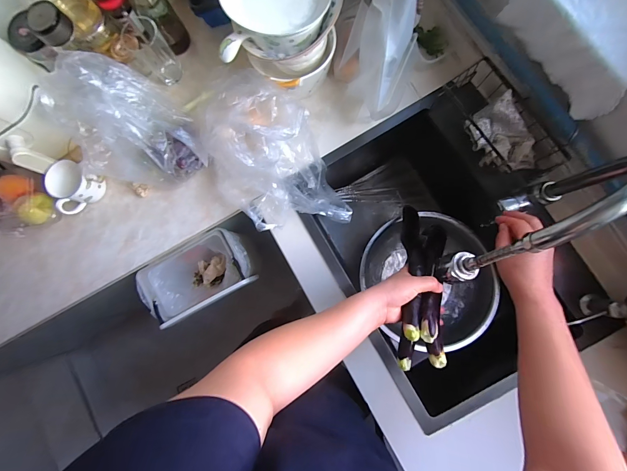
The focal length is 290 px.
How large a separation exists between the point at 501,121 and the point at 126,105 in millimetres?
648

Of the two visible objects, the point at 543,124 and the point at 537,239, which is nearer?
the point at 537,239

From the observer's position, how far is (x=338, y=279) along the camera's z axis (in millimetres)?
613

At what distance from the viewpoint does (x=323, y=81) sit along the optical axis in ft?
2.065

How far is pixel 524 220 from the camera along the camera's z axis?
17.83 inches

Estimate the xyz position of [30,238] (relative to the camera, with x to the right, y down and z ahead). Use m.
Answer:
(-0.606, 0.006, 0.616)

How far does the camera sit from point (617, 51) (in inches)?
15.89

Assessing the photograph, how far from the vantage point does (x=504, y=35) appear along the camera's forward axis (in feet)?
1.656

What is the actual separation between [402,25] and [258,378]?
575mm

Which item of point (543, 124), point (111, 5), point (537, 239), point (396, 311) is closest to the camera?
point (537, 239)

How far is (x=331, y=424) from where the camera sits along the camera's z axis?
37.0cm

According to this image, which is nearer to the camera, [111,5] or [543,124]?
[543,124]

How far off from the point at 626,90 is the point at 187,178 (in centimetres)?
71.8

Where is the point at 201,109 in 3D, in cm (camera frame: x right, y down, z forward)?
(-23.6, -26.7, 61.4)

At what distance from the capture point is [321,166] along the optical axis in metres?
0.542

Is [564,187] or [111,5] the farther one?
[111,5]

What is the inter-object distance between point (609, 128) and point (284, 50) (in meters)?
0.531

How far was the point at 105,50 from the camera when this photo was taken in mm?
606

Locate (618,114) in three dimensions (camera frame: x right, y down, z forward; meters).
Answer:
(0.451, -0.179, 0.445)

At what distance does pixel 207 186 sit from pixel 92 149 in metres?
0.215

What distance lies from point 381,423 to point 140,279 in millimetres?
631

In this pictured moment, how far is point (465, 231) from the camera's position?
2.260 feet

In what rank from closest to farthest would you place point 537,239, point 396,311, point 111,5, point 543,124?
point 537,239
point 396,311
point 543,124
point 111,5
